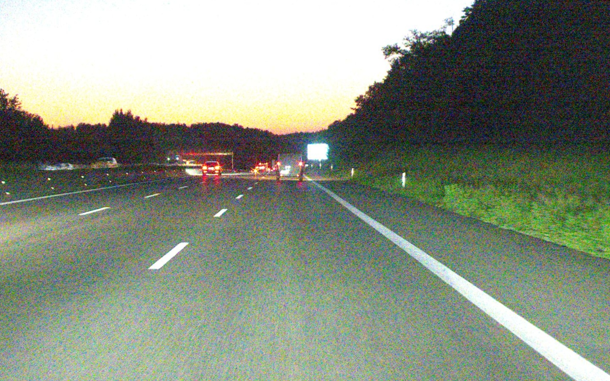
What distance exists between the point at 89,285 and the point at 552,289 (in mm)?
5499

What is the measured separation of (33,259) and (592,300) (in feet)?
28.3

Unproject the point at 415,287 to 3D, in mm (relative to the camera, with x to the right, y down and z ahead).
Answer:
(1325, 1155, 17470)

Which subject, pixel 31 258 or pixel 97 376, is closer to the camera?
pixel 97 376

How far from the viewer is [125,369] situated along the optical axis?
10.5 m

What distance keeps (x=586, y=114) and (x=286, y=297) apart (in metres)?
50.2

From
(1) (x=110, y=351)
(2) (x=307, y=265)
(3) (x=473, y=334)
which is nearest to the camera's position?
(1) (x=110, y=351)

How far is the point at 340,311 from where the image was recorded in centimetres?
1455

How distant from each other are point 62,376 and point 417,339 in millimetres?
3418

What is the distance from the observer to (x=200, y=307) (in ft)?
48.7

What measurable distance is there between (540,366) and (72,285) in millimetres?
7480

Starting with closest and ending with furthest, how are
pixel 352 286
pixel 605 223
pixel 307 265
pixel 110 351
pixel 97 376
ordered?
pixel 97 376, pixel 110 351, pixel 352 286, pixel 307 265, pixel 605 223

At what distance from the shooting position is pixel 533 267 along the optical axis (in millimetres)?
20969

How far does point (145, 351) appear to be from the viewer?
11.4 m

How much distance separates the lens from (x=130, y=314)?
14.1 metres

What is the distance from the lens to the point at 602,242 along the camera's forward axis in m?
24.1

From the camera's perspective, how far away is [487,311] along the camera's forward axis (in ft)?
49.0

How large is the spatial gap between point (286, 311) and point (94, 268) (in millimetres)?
5569

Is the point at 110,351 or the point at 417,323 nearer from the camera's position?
the point at 110,351

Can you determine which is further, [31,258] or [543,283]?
[31,258]

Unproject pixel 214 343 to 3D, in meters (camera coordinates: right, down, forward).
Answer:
(-0.74, 1.25, 11.97)

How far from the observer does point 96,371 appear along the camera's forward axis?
33.9ft

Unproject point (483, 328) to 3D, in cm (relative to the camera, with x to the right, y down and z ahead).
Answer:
(162, 125, 1324)
